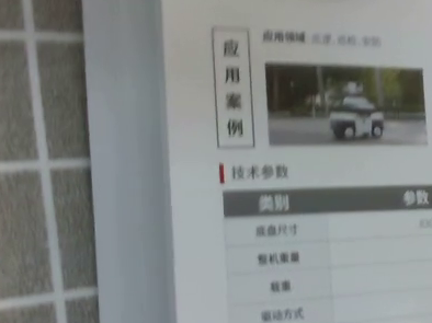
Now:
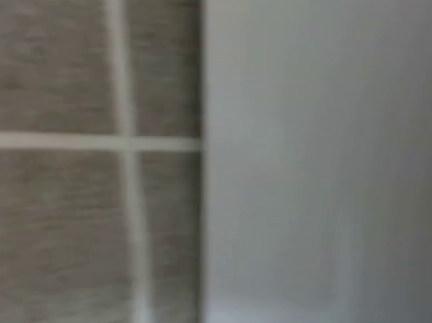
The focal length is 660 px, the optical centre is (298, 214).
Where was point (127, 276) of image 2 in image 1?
[43, 249]
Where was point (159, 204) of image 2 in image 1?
[65, 203]
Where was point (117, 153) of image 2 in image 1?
[34, 174]
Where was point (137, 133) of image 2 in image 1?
[48, 160]
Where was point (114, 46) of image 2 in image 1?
[31, 110]
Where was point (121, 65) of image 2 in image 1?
[36, 120]
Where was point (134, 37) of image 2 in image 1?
[45, 103]
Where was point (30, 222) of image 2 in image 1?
out of view
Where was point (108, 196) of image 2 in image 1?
[27, 200]
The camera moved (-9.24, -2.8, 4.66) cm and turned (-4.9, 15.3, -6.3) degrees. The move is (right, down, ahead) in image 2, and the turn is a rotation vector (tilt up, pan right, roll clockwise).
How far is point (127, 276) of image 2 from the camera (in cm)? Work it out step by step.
Match in image 1: (43, 249)
Lens distortion: small
Corrected for the turn = (43, 249) rotated by (4.9, -15.3, 6.3) degrees = (-189, 150)
Parallax in x = -189 - 127 = -316 px
Pixels from centre = -189 - 298 = -487 px
Depth = (focal length · move right - pixels from centre · move ahead) / parallax = (660 · (-9.24) - (-487) · 4.66) / (-316) = (-6098.4 - (-2269.42)) / (-316) = -3828.98 / (-316) = 12.1 cm
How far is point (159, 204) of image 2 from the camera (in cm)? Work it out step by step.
Match in image 1: (65, 203)
Lens distortion: small
Corrected for the turn = (65, 203) rotated by (4.9, -15.3, 6.3) degrees = (-156, 100)
Parallax in x = -156 - 159 = -315 px
Pixels from centre = -156 - 298 = -454 px
Depth = (focal length · move right - pixels from centre · move ahead) / parallax = (660 · (-9.24) - (-454) · 4.66) / (-315) = (-6098.4 - (-2115.64)) / (-315) = -3982.76 / (-315) = 12.6 cm
